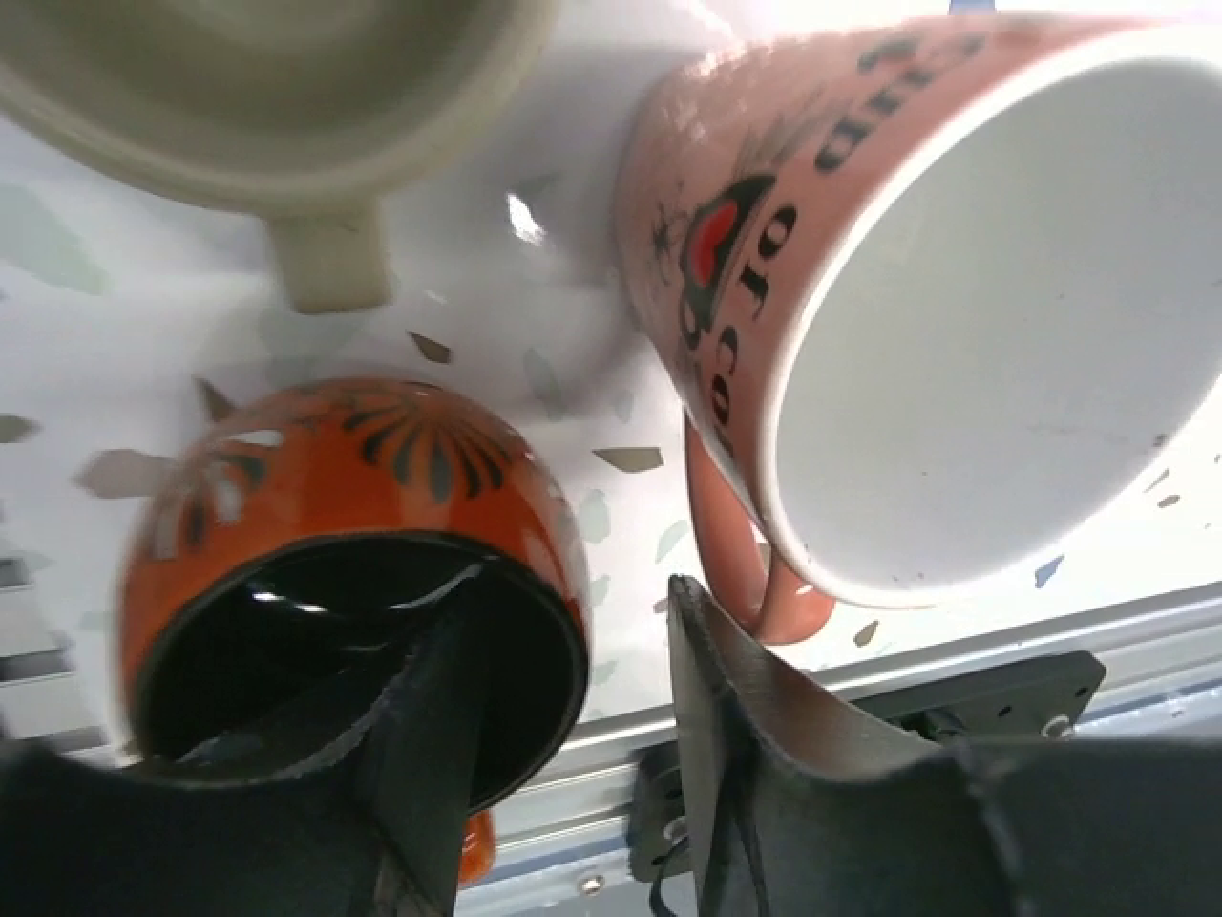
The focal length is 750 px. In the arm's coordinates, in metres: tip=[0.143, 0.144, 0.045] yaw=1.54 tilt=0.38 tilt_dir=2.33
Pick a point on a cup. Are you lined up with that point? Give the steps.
Cup: at (919, 249)
Where the gripper would land: (582, 587)
Error right in the picture ≈ 0.057 m
Error up in the picture ≈ 0.066 m
Picture right, in the arm's axes = (cos(yaw), sin(yaw)) = (cos(1.54), sin(1.54)) = (0.031, 1.000)
Picture up, in the arm's axes = (-sin(yaw), cos(yaw)) = (-1.000, 0.031)
Move = error right · picture right + error up · picture up = 0.057 · (0.031, 1.000) + 0.066 · (-1.000, 0.031) = (-0.064, 0.059) m
Goal = tip + move = (0.143, 0.144) + (-0.064, 0.059) = (0.079, 0.203) m
Length of the move = √((-0.064)² + 0.059²) = 0.087 m
Lined up (within 0.02 m)? 0.087 ≥ 0.02, so no
